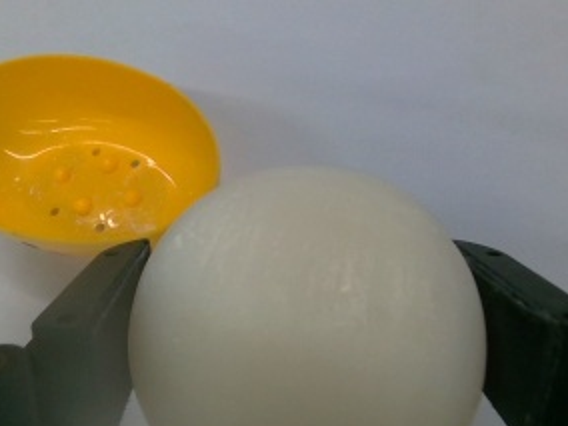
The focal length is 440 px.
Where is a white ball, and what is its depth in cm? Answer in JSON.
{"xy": [309, 341], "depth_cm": 6.4}
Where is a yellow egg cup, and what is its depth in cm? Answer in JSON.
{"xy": [67, 153], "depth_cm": 19.0}
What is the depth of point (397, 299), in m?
0.07
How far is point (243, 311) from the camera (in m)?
0.07
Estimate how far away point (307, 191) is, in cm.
7.7
